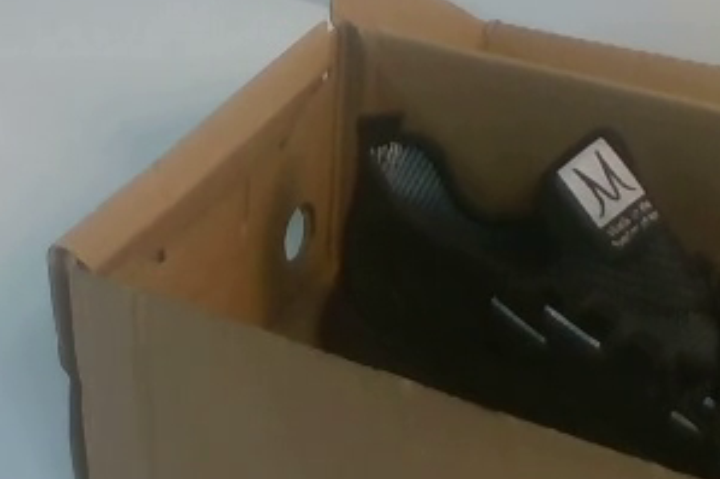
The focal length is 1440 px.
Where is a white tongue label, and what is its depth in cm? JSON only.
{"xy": [605, 186], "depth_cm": 55.6}
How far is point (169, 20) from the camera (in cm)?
92.4
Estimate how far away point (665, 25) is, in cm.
83.2
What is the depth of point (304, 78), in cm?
61.3
